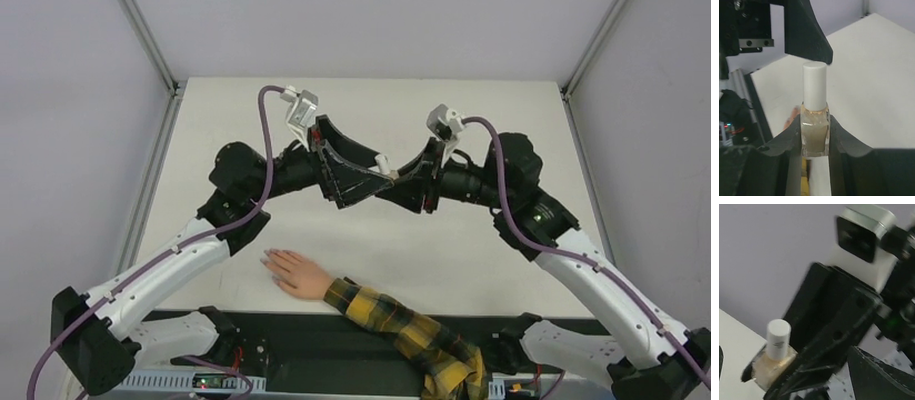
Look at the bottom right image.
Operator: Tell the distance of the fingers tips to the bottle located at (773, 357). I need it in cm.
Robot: 2.7 cm away.
